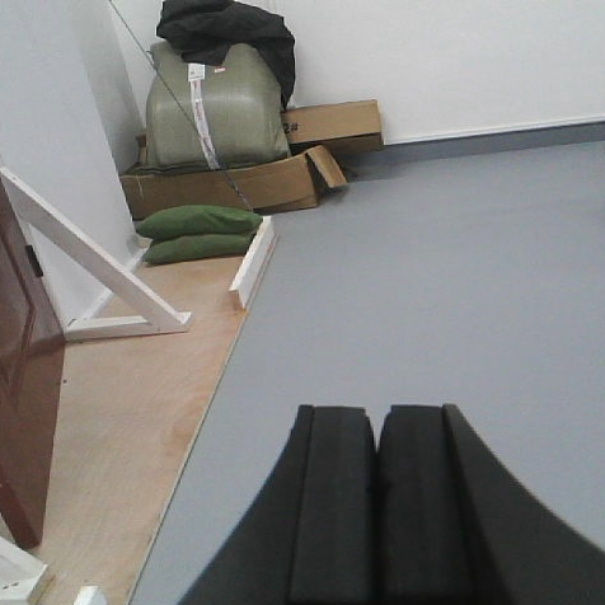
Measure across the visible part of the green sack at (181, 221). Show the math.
Real size ≈ 47.5 cm
Opposite edges: (137, 224), (260, 217)
Size in the image = √((260 - 137)² + (224 - 217)²) = 123 px
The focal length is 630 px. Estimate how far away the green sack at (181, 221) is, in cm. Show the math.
Distance = focal length · real size / size in the image = 630 · 47.5 / 123 = 243.3 cm
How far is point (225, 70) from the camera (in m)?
2.81
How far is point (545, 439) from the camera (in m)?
1.41
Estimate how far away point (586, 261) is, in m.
2.15
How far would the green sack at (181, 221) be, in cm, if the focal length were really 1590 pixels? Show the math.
Distance = focal length · real size / size in the image = 1590 · 47.5 / 123 = 614.0 cm
